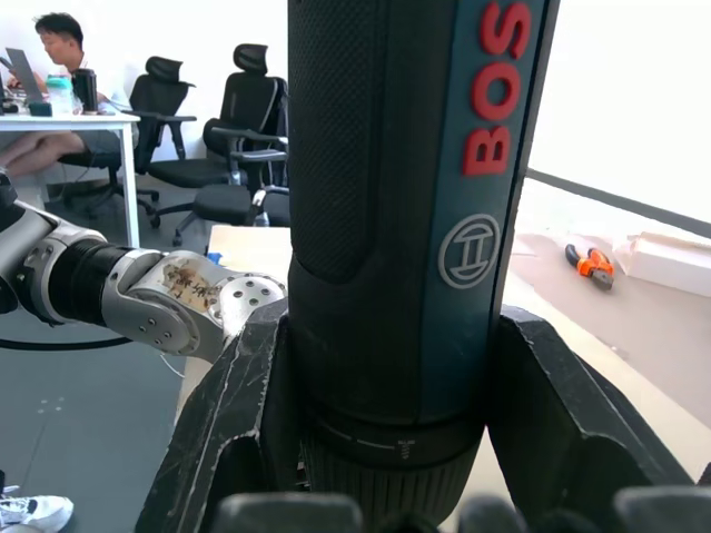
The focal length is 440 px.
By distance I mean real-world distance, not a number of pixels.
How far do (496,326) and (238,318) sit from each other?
19.8 centimetres

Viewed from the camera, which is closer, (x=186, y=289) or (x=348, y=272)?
(x=348, y=272)

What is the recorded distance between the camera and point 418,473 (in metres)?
0.076

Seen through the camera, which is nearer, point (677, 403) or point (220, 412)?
point (220, 412)

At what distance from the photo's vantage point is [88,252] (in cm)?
28.2

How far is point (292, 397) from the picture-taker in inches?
3.09

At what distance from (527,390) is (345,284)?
3.4 cm

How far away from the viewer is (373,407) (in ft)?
0.233

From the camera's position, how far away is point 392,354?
6.6cm

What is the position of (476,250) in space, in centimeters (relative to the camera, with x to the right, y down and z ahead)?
(1.7, -0.2, 6.2)

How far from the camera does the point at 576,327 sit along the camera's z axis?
461 mm

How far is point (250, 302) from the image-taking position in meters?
0.262

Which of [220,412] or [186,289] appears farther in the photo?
[186,289]

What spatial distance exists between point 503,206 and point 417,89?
0.067 ft

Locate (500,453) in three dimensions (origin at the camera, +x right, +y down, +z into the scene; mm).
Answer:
(26, 34, 79)

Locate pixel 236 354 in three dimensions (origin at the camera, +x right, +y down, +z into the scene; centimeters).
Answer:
(-1.9, 1.4, 7.1)

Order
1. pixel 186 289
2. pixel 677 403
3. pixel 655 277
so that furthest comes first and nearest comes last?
pixel 655 277
pixel 677 403
pixel 186 289

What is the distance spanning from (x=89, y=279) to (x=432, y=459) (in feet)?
0.882

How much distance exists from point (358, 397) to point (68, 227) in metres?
0.309

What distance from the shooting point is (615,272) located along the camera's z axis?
0.633 m

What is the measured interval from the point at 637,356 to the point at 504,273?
43.6 centimetres

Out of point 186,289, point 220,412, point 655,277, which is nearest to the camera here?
point 220,412

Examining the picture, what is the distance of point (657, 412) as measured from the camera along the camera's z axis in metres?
0.339
